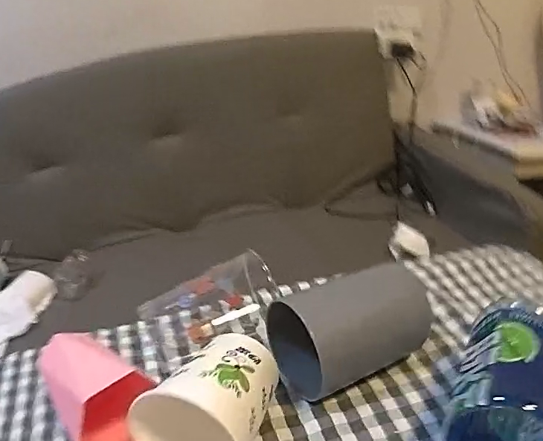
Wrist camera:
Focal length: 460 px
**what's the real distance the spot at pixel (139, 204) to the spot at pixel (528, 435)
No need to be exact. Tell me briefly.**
Looks like 1.00 m.

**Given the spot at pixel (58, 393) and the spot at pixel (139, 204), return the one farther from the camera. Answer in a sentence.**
The more distant is the spot at pixel (139, 204).

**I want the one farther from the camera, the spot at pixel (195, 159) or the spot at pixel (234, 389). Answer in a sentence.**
The spot at pixel (195, 159) is farther.

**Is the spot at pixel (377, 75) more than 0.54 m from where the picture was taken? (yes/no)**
yes

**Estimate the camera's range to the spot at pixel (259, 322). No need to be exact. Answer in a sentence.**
I'd estimate 0.32 m.

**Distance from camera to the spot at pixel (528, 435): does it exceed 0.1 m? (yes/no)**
yes

